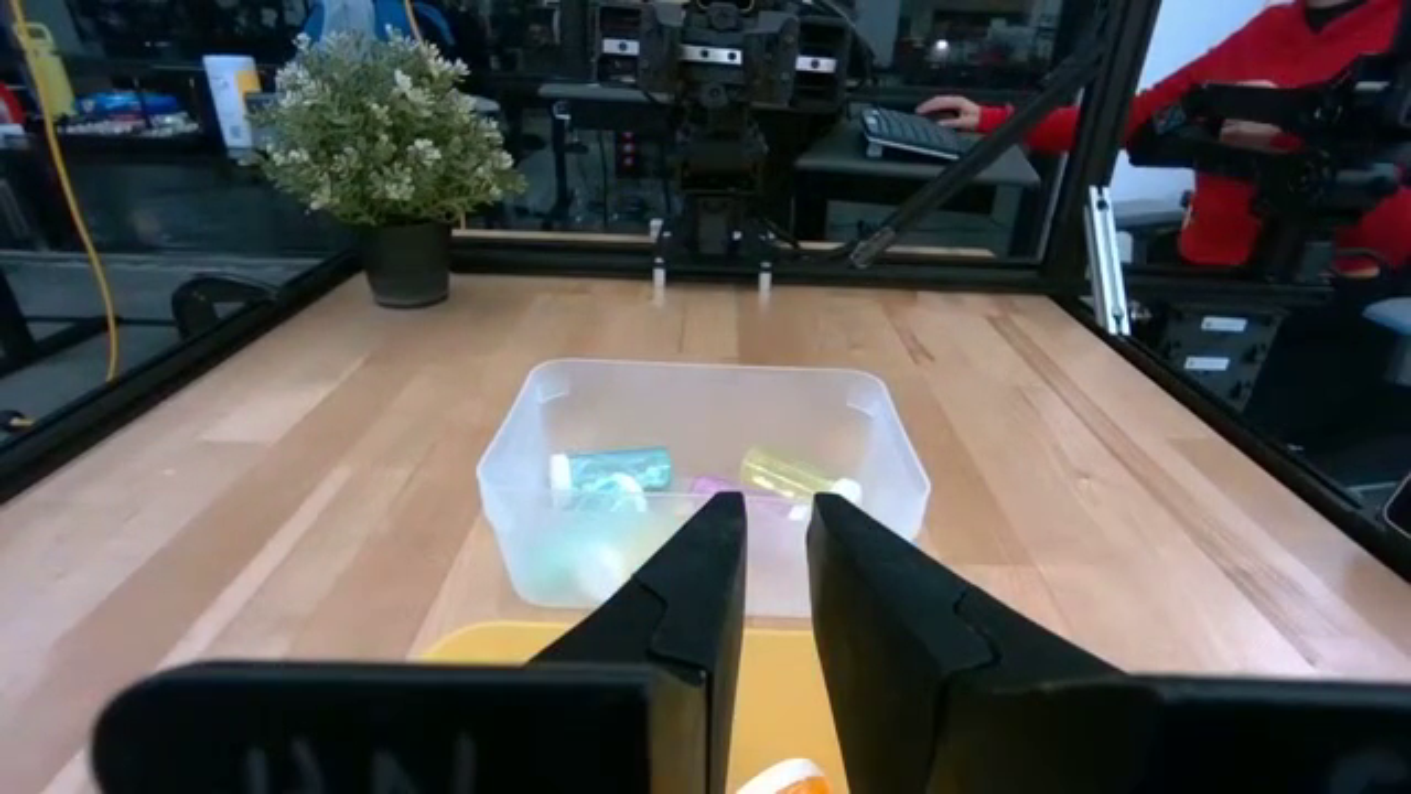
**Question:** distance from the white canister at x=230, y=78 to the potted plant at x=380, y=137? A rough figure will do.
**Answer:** About 152 centimetres.

